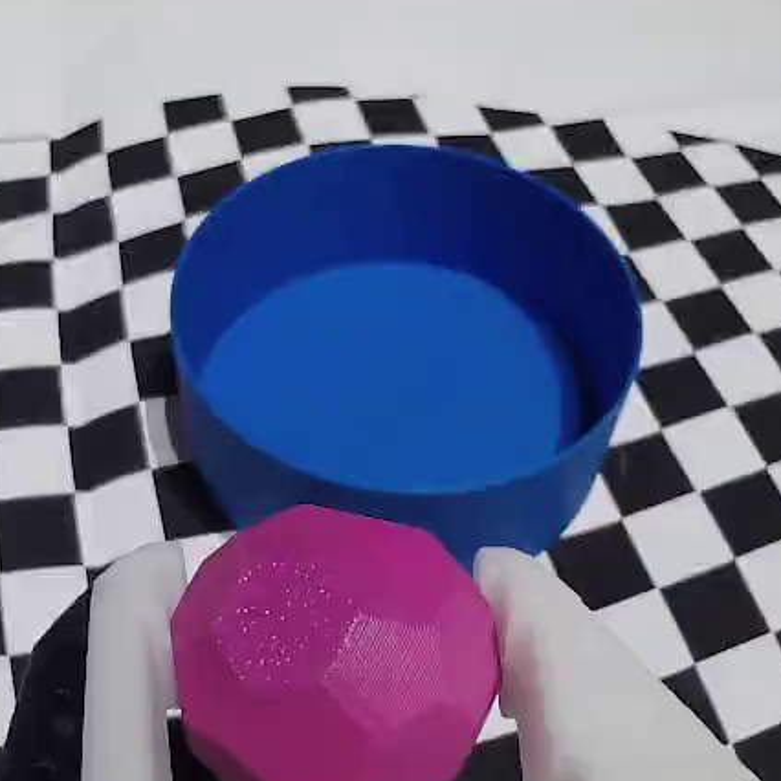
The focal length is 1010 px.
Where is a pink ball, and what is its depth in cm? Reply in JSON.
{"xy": [336, 659], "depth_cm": 9.7}
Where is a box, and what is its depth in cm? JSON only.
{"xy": [406, 341], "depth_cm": 25.4}
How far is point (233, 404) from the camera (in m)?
0.24
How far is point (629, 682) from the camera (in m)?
0.09
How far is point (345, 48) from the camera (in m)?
0.34
